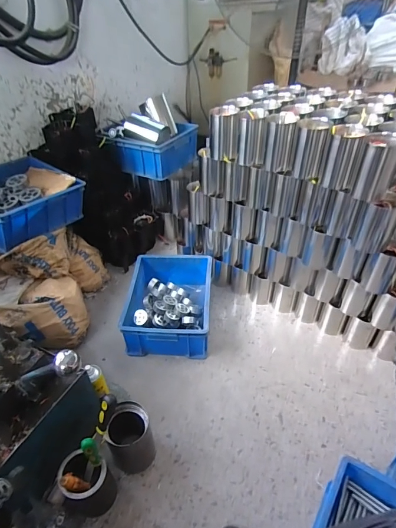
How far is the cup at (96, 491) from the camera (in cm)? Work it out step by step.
Edges: (80, 448), (80, 515)
Actual size: about 16.3 cm
Size in pixels = 515 - 448 = 67 px
Focal length: about 350 px
Distance = focal length * actual size / size in pixels = 350 * 16.3 / 67 = 85.1 cm
